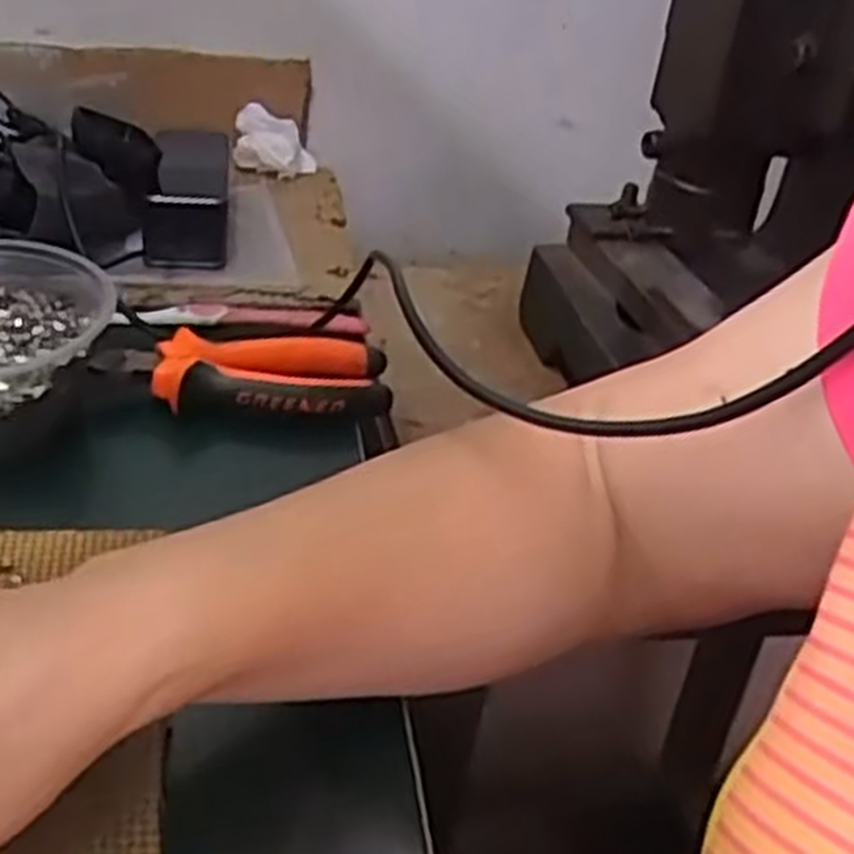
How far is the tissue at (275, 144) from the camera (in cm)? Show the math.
Edges: (233, 161), (316, 161)
Real size parallel to the image plane: about 6.5 cm
Size in pixels = 316 - 233 = 83 px
Focal length: about 1050 px
Depth = focal length * real size / size in pixels = 1050 * 6.5 / 83 = 82.2 cm
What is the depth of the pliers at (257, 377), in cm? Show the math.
Edges: (86, 364), (383, 372)
Real size parallel to the image plane: about 15.5 cm
Size in pixels = sqrt((383 - 86)^2 + (372 - 364)^2) = 297 px
Depth = focal length * real size / size in pixels = 1050 * 15.5 / 297 = 54.8 cm
